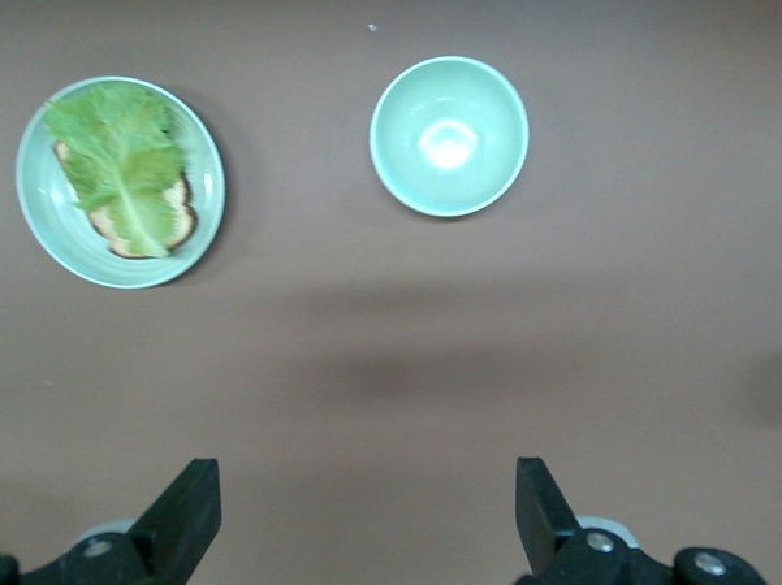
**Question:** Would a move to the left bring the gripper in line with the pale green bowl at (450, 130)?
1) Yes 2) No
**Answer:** 2) No

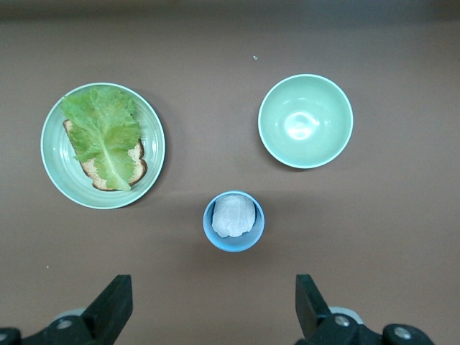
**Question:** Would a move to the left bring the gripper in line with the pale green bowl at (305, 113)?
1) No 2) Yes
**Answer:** 1) No

